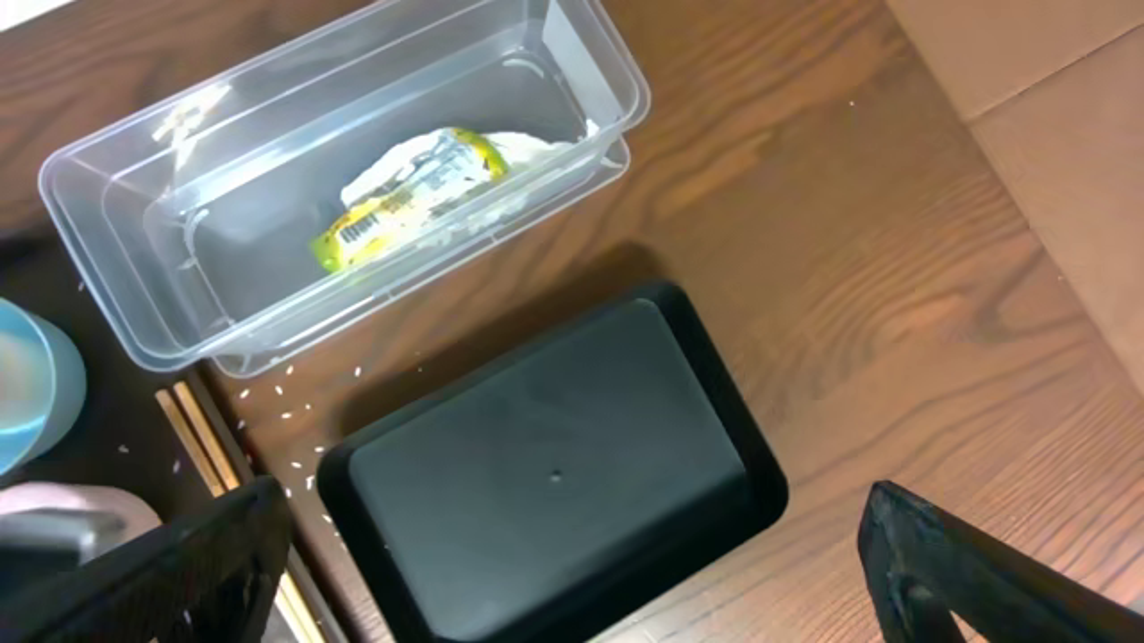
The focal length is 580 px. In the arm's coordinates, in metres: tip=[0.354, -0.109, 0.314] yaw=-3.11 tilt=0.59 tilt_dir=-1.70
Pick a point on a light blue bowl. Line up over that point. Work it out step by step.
Light blue bowl: at (29, 436)
Going straight down, the gripper lands at: (519, 436)
Gap right in the image ≈ -0.291 m
Gap up in the image ≈ 0.001 m
Image right, in the arm's axes = (cos(yaw), sin(yaw)) = (cos(-3.11), sin(-3.11)) = (-1.000, -0.032)
Image up, in the arm's axes = (-sin(yaw), cos(yaw)) = (0.032, -1.000)
Move = gap right × image right + gap up × image up = -0.291 × (-1.000, -0.032) + 0.001 × (0.032, -1.000) = (0.291, 0.008) m
Goal = tip + move = (0.354, -0.109) + (0.291, 0.008) = (0.645, -0.101) m
Distance to move = √(0.291² + 0.008²) = 0.291 m
Already lined up (within 0.02 m)? 0.291 ≥ 0.02, so no
